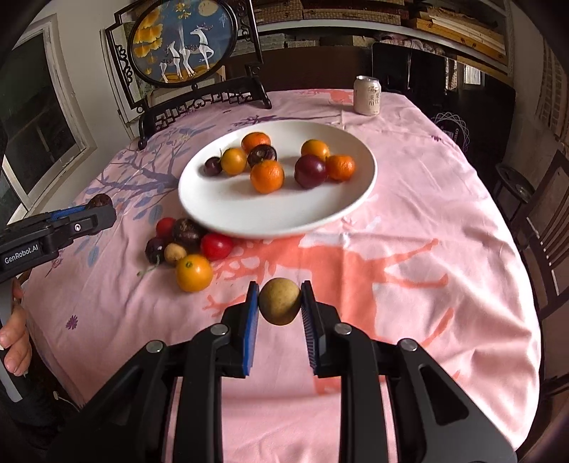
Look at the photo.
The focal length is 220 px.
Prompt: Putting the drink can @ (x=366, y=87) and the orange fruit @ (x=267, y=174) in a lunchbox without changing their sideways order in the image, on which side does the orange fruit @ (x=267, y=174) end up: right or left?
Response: Left

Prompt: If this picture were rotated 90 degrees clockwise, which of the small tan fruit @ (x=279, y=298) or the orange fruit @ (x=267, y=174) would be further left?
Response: The small tan fruit

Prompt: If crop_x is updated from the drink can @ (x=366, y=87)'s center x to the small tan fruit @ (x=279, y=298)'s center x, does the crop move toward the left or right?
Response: Left

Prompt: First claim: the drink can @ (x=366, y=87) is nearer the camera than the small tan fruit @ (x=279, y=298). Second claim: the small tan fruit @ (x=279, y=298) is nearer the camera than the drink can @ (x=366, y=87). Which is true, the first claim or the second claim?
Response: The second claim

